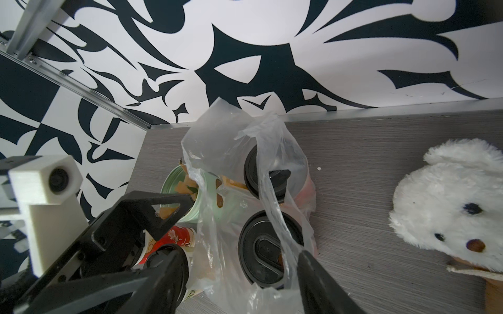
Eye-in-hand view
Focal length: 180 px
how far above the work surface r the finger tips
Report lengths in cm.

30.2 centimeters

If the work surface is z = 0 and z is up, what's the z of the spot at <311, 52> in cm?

16.0 centimeters

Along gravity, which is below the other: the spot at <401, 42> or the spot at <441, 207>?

the spot at <441, 207>

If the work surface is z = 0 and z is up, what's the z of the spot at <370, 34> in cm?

16.7 centimeters

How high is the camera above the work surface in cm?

39.6 centimeters

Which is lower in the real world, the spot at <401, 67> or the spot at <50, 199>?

the spot at <401, 67>

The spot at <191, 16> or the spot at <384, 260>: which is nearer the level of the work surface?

the spot at <384, 260>

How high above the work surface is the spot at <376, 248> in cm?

0.0 centimeters

